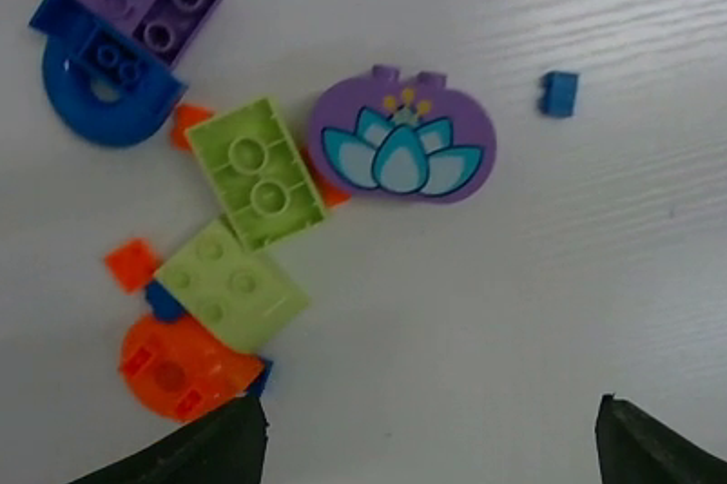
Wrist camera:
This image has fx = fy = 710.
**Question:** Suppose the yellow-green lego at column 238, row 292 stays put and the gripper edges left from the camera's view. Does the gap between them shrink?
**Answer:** yes

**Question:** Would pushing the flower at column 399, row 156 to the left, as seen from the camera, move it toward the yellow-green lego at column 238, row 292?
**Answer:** yes

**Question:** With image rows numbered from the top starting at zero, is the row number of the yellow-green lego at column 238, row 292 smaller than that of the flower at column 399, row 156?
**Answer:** no

